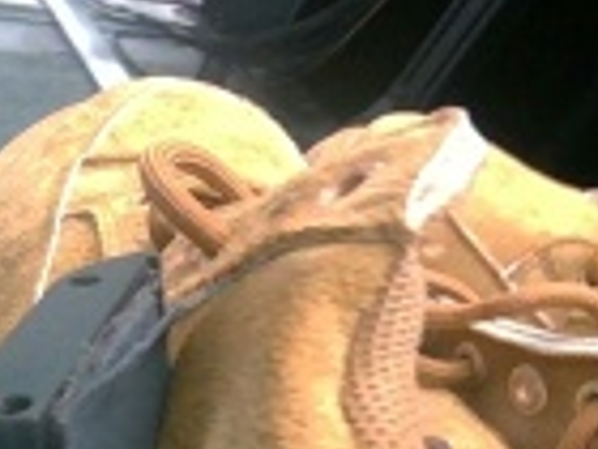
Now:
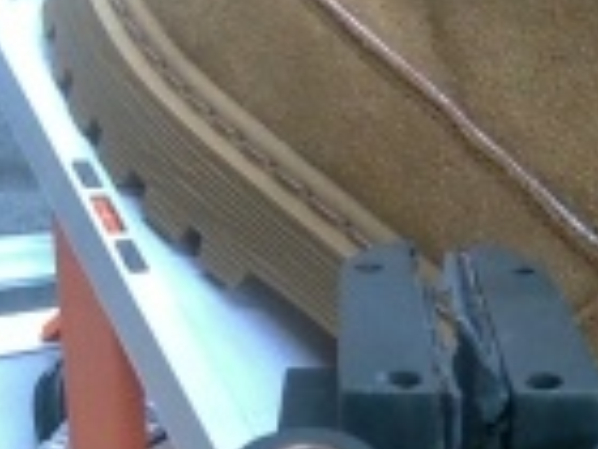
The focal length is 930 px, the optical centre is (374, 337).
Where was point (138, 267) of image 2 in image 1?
out of view
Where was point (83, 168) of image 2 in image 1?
out of view
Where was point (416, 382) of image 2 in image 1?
on the gripper
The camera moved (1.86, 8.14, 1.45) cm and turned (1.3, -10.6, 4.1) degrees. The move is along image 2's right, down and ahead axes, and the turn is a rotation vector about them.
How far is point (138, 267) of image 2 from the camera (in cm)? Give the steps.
Same point in image 1: out of view, so can't triangulate
Depth by eye ≈ 18.9 cm
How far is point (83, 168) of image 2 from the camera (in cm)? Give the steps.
Same point in image 1: out of view, so can't triangulate
Depth by eye ≈ 20.3 cm
